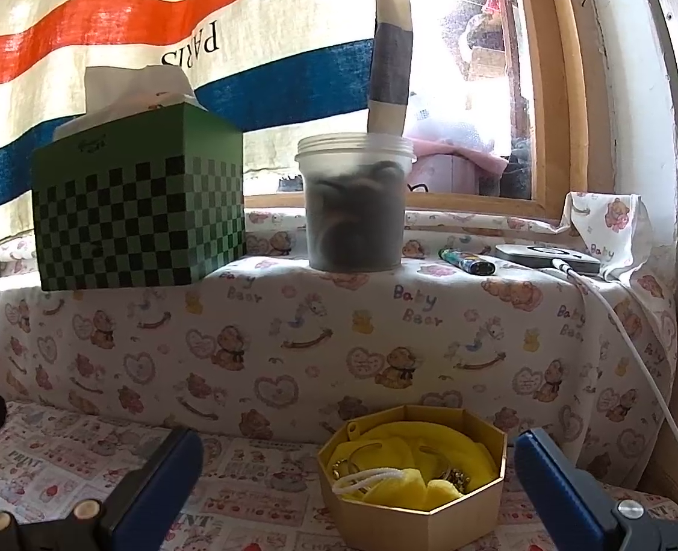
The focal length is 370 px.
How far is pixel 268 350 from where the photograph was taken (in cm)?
27.6

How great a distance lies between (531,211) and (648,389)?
24.0 centimetres

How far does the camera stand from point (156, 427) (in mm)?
297

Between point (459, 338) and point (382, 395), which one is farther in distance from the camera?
point (382, 395)

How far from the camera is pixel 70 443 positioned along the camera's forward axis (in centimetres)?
24.7

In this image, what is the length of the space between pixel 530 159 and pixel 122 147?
43.7cm

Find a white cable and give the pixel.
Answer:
(640,363)

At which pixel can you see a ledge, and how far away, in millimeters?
(303, 351), 275 millimeters

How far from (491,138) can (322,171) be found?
28.4cm

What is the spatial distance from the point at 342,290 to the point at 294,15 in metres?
0.237

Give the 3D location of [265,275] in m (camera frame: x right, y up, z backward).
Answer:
(-0.054, 0.001, -0.270)

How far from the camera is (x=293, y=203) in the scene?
16.54 inches

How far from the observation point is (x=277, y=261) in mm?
309

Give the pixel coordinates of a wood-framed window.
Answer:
(562,98)

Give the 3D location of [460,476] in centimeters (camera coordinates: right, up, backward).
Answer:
(7.7, -12.6, -20.1)

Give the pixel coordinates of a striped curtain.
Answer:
[122,20]

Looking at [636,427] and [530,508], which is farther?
[636,427]

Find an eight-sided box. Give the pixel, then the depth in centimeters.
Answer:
(417,519), 15.1 centimeters

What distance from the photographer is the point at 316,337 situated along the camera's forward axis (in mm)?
272

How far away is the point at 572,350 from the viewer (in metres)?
0.251

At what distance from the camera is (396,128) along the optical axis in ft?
0.909

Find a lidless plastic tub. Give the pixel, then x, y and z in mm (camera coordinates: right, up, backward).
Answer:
(354,206), at (11, 51, -271)

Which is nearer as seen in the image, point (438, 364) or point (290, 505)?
point (290, 505)
